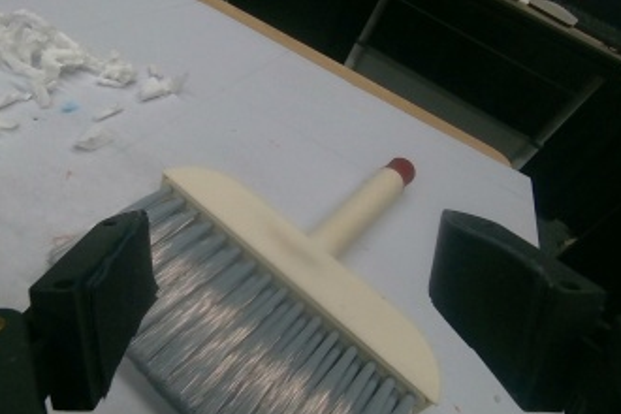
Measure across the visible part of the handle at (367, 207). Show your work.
Physical size ≈ 2.1 cm
Opposite edges: (354, 194), (377, 217)
Apparent size = sqrt((377 - 354)^2 + (217 - 194)^2) = 33 px
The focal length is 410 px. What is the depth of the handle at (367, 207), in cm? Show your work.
Depth = focal length * physical size / apparent size = 410 * 2.1 / 33 = 26.1 cm
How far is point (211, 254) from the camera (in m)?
0.188
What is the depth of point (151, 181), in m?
0.233
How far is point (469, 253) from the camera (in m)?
0.085
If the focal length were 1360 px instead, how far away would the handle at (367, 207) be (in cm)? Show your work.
Depth = focal length * physical size / apparent size = 1360 * 2.1 / 33 = 86.5 cm
